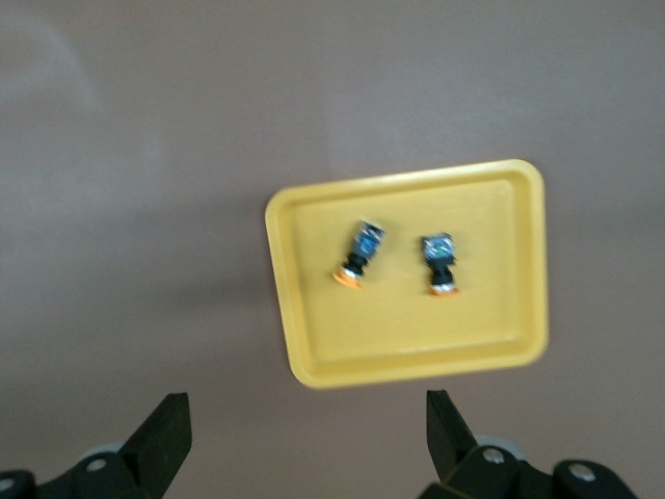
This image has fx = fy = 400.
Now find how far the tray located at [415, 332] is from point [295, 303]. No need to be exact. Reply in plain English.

Straight line: 166 mm.

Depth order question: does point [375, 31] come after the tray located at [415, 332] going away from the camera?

No

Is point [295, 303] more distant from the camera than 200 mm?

Yes

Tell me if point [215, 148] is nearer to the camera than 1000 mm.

Yes

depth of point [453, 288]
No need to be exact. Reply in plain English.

Maybe 509 mm.

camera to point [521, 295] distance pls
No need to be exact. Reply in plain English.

Approximately 525 mm.

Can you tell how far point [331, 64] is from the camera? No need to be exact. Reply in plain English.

Depth: 472 mm.

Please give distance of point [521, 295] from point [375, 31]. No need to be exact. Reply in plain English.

approx 375 mm

